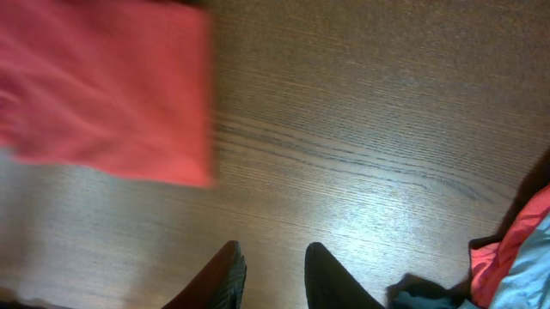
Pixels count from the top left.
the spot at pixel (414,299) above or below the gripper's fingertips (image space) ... below
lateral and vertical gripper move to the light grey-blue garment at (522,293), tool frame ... right by 23.4 centimetres / down by 15.6 centimetres
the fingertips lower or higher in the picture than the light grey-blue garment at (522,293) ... higher
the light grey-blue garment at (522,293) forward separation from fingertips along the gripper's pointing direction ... 11.2 centimetres
